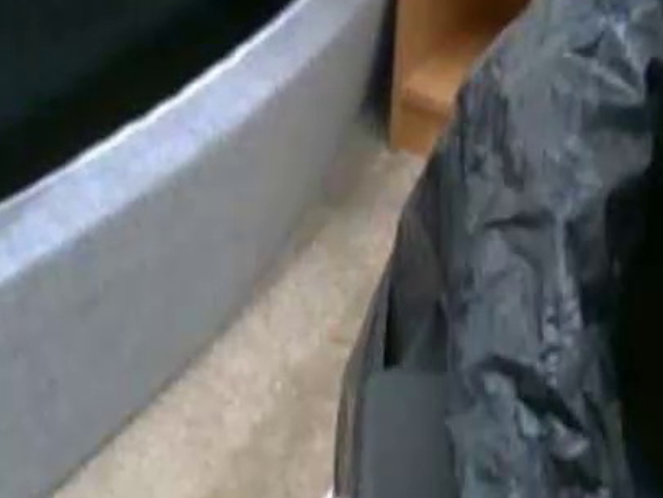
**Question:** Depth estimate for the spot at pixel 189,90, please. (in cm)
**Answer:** Roughly 67.2 centimetres.

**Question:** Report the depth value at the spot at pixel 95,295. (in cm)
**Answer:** The spot at pixel 95,295 sits about 60.3 centimetres away.

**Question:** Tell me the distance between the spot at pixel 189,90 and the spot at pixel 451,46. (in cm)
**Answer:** Around 44.1 centimetres.

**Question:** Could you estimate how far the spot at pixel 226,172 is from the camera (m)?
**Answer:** 0.686 metres, roughly.

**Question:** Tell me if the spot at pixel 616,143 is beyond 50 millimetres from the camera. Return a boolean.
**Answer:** True

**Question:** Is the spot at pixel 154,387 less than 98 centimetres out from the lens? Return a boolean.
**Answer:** True

